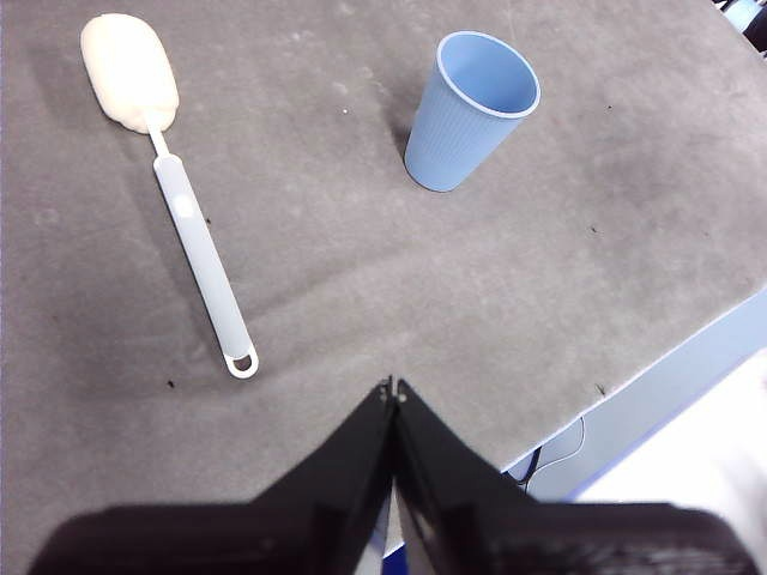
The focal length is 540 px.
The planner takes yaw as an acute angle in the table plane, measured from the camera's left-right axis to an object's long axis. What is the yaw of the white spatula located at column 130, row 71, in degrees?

62

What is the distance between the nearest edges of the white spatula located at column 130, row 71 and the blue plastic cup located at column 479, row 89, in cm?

16.2

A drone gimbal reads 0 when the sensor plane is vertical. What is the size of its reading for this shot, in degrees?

57

